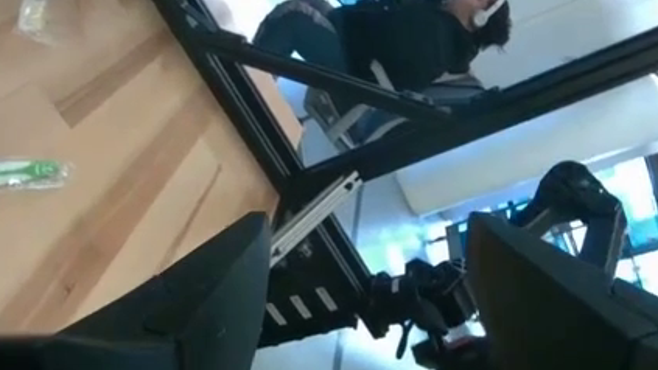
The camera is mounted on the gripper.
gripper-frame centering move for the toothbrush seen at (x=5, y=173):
Left by 21.5cm / down by 7.2cm
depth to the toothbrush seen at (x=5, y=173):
31.3cm
